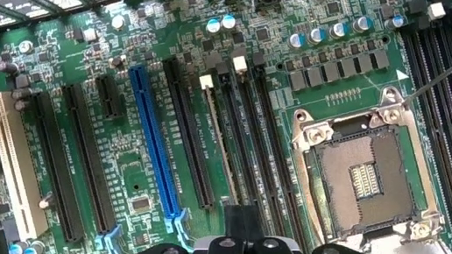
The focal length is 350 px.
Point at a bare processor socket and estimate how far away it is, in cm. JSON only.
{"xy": [364, 180], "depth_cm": 20.8}
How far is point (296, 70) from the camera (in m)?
0.209
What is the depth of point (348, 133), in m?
0.208
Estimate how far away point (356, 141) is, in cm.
20.7
